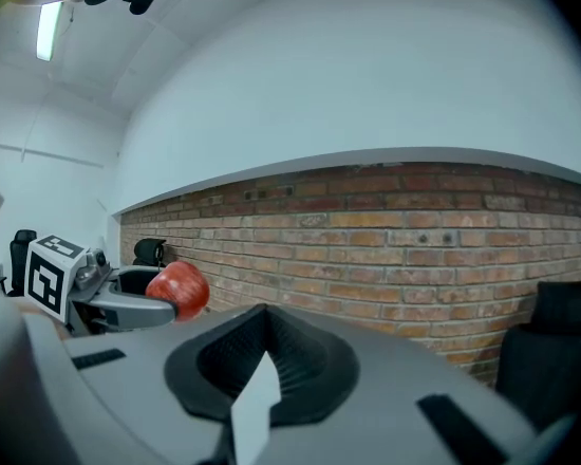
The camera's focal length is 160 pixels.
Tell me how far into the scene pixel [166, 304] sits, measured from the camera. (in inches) About 5.2in
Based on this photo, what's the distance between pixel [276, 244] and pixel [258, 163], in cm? About 29.8cm
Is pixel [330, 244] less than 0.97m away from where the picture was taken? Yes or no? Yes
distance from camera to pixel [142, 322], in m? About 0.115m
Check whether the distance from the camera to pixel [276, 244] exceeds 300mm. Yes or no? Yes
